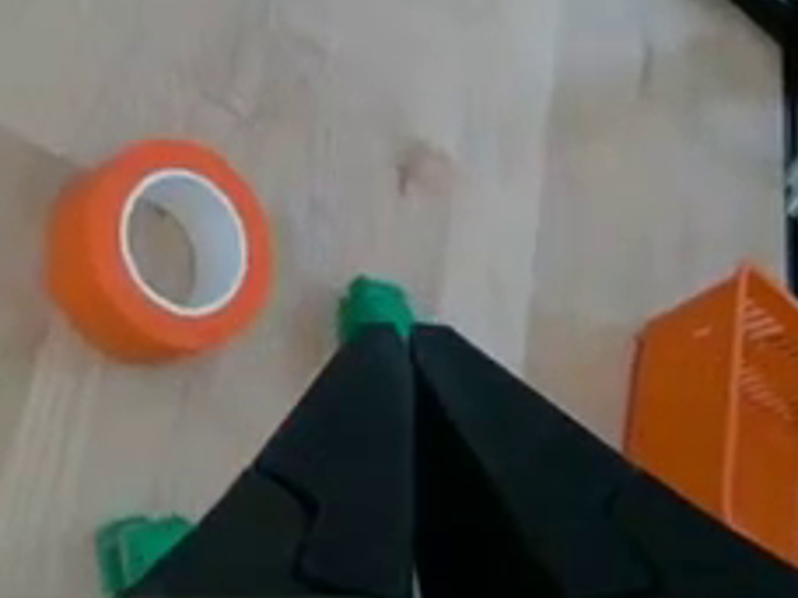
Input: How wide should I open the fingers to get around the orange tape?
Output: About 6.4 cm.
Input: What's the range from the camera to the orange tape?
Output: About 30.6 cm.
